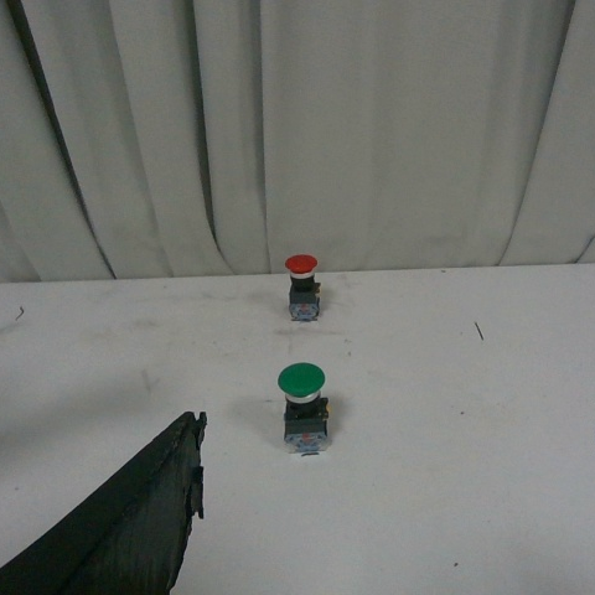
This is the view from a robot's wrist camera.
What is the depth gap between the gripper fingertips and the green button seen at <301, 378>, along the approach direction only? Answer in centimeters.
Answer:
24.1 cm in the pointing direction.
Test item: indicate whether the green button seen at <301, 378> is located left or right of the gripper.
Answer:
I'd say left.
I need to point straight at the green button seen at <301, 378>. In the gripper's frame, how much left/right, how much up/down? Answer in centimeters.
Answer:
It's 4.3 cm to the left and 18.4 cm down in the gripper's frame.
